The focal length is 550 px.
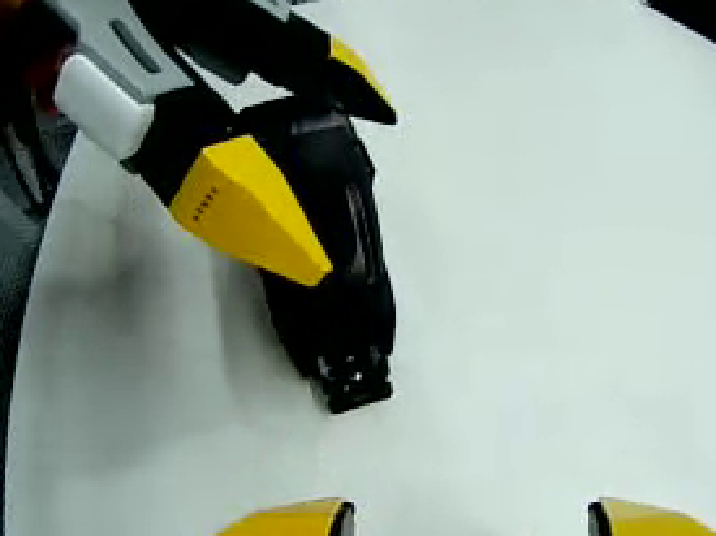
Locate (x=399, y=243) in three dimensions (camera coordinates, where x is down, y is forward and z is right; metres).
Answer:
(-0.011, 0.256, 0.019)

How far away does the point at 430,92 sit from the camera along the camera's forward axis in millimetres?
357

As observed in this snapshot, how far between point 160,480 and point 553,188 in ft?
0.752

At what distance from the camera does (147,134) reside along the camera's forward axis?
14.8 centimetres

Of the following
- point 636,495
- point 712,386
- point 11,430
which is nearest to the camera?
point 636,495

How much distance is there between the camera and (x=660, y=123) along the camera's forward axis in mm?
311

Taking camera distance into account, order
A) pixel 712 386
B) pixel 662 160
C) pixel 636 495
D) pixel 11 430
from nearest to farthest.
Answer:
1. pixel 636 495
2. pixel 712 386
3. pixel 11 430
4. pixel 662 160

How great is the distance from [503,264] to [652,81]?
23.4cm

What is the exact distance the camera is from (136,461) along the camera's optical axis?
0.190m

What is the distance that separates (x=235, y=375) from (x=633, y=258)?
0.598 ft

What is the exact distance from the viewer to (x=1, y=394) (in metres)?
0.228

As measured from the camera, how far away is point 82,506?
0.177 metres

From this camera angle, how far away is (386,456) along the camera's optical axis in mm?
182

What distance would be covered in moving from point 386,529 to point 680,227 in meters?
0.201

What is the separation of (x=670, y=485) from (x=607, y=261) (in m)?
0.110

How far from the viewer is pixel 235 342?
0.739 feet

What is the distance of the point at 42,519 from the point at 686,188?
1.138ft

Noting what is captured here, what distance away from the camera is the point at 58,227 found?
11.69 inches

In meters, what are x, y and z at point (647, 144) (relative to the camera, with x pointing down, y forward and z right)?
(-0.075, 0.295, 0.172)

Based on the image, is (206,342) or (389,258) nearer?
(206,342)

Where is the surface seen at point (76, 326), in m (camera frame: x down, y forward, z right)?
(0.028, 0.240, -0.136)

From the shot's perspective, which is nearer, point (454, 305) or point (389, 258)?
point (454, 305)

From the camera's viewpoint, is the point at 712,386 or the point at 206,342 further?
the point at 206,342
